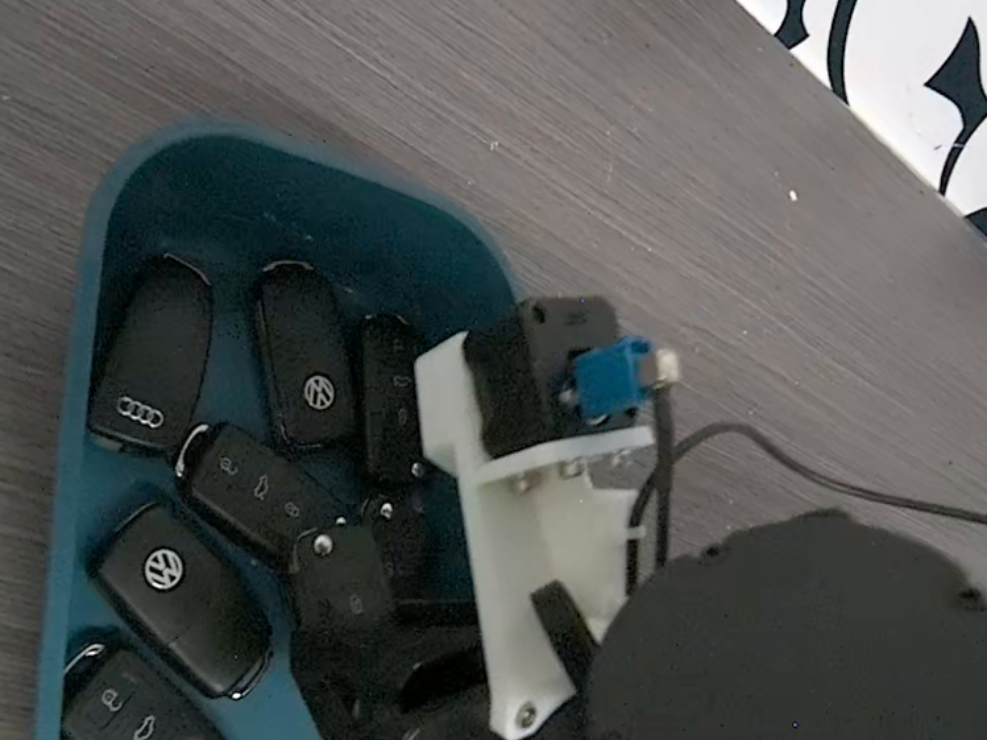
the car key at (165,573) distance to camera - 28.9 centimeters
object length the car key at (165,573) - 6.6 centimeters
